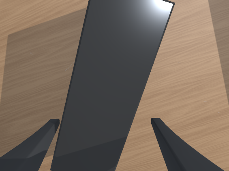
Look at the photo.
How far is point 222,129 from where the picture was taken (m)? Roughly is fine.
Roughly 0.18 m.

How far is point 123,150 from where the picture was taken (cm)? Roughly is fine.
Around 19 cm.

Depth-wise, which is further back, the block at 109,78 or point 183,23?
Point 183,23, I'd say.

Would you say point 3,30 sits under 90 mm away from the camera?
No

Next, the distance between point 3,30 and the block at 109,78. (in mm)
About 123 mm, straight-line.

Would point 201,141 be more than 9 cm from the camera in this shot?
Yes

